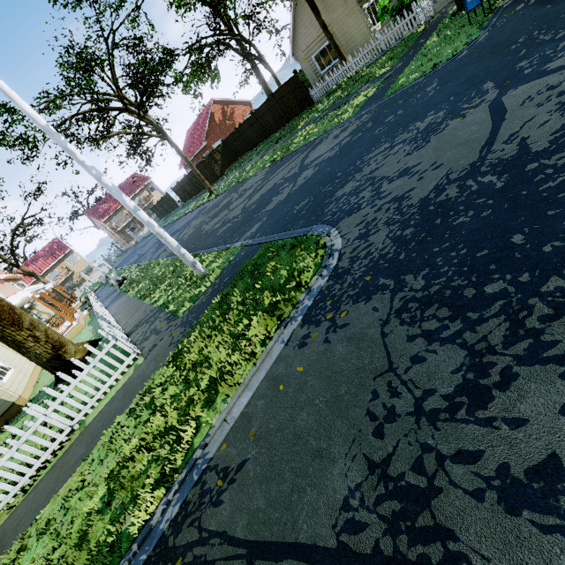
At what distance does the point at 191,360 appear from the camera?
519 centimetres

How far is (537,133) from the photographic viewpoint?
3.64m

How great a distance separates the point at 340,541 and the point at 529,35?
9.25m

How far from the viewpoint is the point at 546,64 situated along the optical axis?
466 centimetres

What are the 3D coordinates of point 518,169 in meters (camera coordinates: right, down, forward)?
(2.84, -1.35, 3.40)

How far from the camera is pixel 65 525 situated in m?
4.16

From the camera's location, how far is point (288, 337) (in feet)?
13.1

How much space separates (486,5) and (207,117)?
34134 millimetres

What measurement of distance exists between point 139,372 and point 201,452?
3758mm

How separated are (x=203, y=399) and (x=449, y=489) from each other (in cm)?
324

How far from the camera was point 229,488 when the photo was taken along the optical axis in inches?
113

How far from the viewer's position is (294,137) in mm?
16609

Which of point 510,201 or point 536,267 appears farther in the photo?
point 510,201

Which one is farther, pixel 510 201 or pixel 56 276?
pixel 56 276

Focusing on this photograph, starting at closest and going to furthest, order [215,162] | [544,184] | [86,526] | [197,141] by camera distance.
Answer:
[544,184]
[86,526]
[215,162]
[197,141]

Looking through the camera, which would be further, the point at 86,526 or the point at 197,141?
the point at 197,141

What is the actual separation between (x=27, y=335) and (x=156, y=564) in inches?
372

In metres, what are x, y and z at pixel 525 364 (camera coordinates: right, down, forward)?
(1.74, 0.59, 2.03)

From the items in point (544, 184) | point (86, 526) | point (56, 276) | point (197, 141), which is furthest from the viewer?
point (56, 276)

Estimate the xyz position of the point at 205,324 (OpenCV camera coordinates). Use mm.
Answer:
(-1659, 900, 6066)

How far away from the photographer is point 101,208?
56.0 meters

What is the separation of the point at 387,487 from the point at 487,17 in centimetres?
1293

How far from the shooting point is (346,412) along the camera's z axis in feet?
8.67
